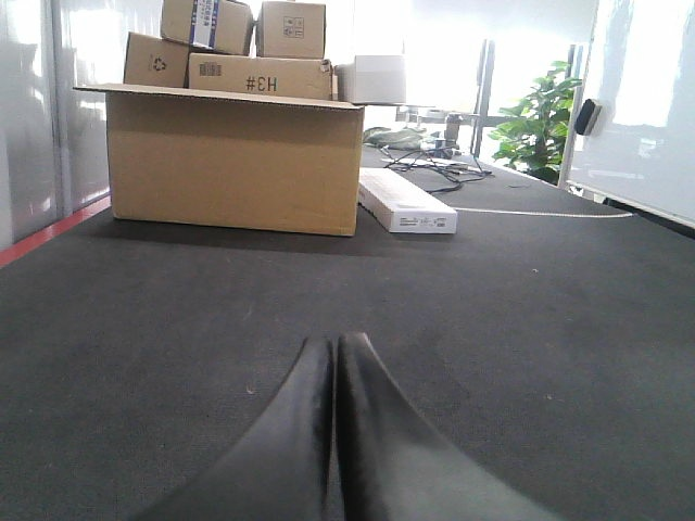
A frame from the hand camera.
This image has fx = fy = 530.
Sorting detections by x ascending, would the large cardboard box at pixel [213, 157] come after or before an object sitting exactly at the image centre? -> before
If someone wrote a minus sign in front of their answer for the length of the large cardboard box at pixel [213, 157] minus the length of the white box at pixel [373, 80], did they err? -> yes
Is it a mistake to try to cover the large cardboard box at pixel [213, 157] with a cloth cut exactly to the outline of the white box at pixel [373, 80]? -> yes
